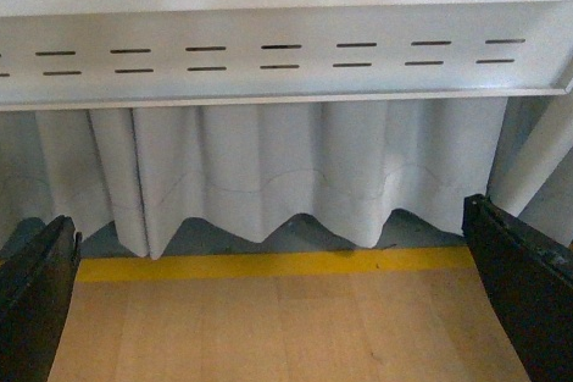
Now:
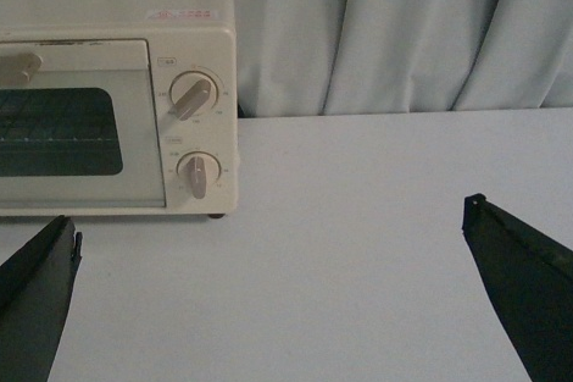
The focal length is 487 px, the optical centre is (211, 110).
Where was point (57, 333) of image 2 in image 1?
on the gripper
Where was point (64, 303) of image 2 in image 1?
on the gripper
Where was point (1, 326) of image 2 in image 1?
on the gripper
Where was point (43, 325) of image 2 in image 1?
on the gripper
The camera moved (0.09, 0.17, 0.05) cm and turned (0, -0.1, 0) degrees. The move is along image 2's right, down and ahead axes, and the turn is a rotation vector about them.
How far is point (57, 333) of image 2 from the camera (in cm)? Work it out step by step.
Same point in image 1: it moves with the camera, so can't triangulate
Estimated depth ≈ 9.2 cm
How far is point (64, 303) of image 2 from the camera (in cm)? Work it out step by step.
Same point in image 1: it moves with the camera, so can't triangulate
Estimated depth ≈ 9.3 cm
